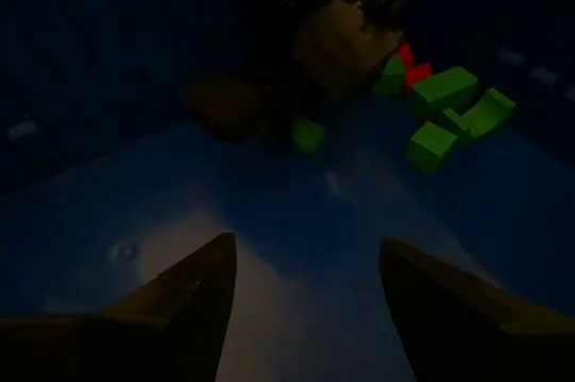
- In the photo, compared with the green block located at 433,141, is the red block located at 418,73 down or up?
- Up
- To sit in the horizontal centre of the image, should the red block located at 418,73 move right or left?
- Left
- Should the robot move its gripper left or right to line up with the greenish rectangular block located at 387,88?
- Right
